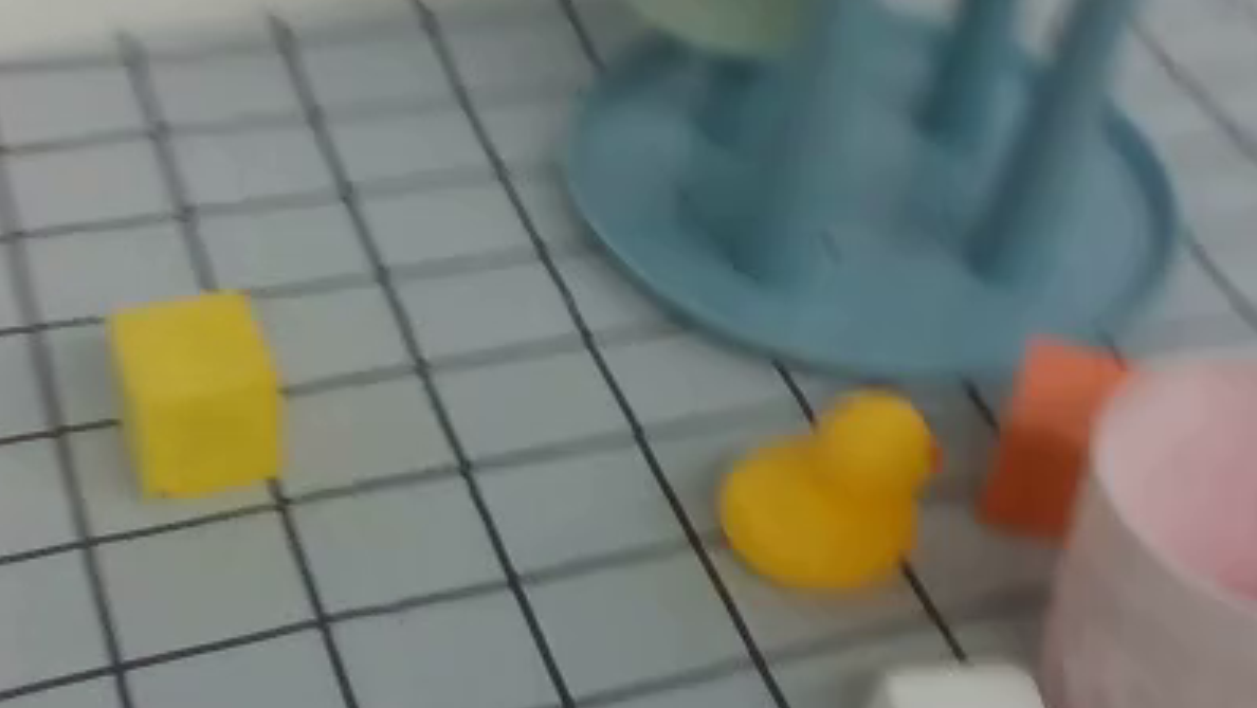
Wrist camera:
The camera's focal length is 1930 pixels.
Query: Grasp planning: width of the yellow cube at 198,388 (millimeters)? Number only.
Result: 36
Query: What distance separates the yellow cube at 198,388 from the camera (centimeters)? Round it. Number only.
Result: 46
